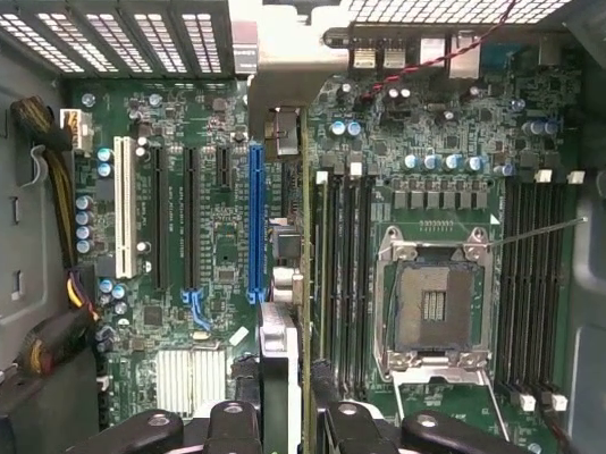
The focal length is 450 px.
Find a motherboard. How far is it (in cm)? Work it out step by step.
Pixel: (434, 168)
Edges: (78, 251), (569, 251)
Size in pixels = 569 - 78 = 491 px
Physical size ≈ 31.4 cm
Depth = focal length * physical size / size in pixels = 450 * 31.4 / 491 = 28.8 cm
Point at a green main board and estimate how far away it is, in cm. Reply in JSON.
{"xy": [202, 116], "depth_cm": 28.0}
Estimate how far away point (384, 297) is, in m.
0.288
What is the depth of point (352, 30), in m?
0.248
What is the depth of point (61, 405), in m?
0.222
